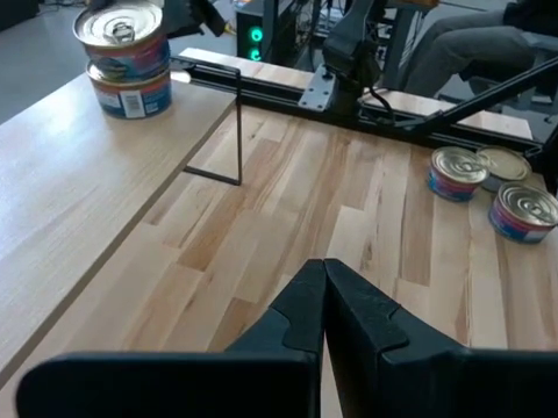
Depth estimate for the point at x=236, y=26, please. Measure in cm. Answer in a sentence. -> The camera is separated from the point at x=236, y=26 by 221 cm.
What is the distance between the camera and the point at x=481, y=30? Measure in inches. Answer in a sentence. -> The range from the camera to the point at x=481, y=30 is 69 in.
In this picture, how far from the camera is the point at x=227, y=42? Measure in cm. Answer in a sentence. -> The distance between the lens and the point at x=227, y=42 is 298 cm.
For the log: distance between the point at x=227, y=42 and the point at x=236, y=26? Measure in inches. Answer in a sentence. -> Measured in 3D, the distance from the point at x=227, y=42 to the point at x=236, y=26 is 32 in.
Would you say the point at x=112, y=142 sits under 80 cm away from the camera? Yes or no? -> yes
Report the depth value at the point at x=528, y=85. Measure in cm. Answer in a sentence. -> The point at x=528, y=85 is at a depth of 55 cm.
